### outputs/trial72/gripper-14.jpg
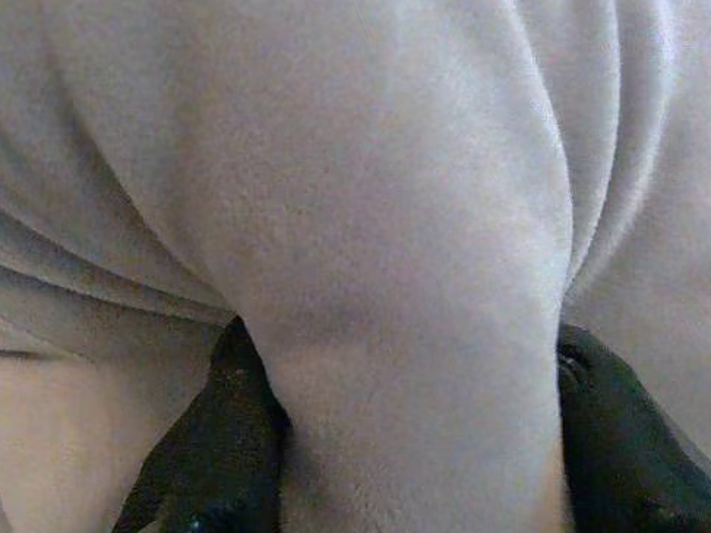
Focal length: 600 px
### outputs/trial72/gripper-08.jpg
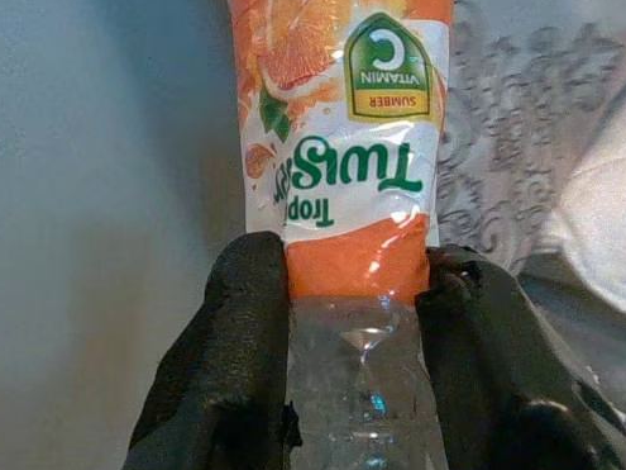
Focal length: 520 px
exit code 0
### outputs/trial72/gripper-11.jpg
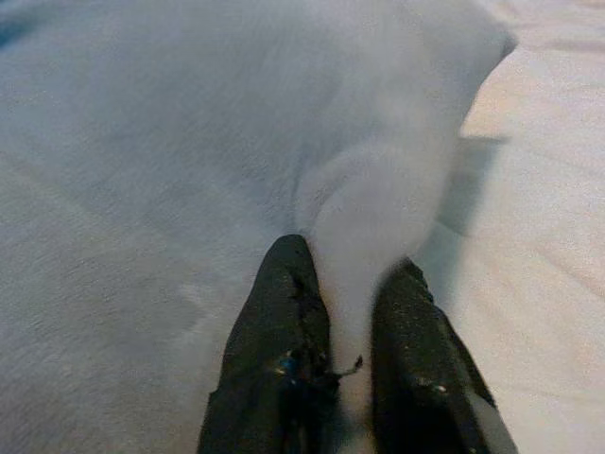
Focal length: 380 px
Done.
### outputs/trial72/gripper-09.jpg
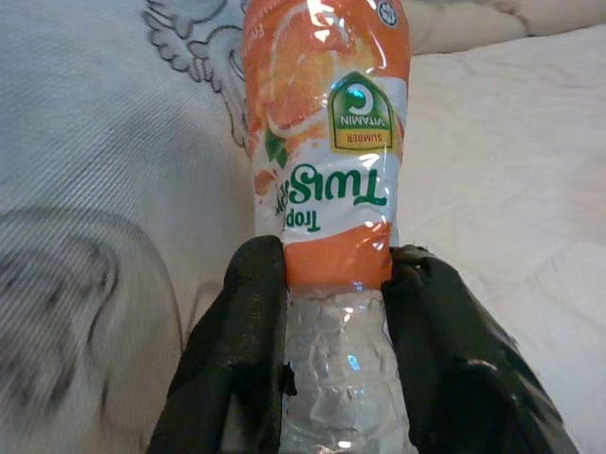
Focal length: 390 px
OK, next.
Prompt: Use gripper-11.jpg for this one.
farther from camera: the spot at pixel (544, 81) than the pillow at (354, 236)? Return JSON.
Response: {"estimate": true}

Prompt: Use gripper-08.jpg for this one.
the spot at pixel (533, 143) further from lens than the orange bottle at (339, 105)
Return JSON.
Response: {"estimate": true}

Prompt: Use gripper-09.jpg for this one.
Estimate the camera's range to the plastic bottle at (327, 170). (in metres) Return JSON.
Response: {"estimate_m": 0.091}

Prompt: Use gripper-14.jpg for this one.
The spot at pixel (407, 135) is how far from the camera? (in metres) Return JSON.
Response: {"estimate_m": 0.062}

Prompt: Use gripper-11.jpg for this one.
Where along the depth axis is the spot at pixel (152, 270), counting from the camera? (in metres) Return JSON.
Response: {"estimate_m": 0.094}

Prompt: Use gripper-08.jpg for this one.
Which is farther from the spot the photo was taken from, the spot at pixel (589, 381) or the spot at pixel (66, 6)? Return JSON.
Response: {"estimate": "spot at pixel (66, 6)"}

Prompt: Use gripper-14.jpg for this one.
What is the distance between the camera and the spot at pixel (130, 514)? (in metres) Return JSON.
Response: {"estimate_m": 0.061}

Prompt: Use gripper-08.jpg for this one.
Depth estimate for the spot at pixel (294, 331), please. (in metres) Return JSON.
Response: {"estimate_m": 0.093}

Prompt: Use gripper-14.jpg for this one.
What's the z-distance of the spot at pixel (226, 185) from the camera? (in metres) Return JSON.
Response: {"estimate_m": 0.065}

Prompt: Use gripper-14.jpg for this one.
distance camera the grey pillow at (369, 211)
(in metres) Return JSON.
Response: {"estimate_m": 0.062}

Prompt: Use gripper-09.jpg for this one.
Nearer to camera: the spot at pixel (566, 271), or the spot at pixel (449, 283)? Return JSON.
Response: {"estimate": "spot at pixel (449, 283)"}

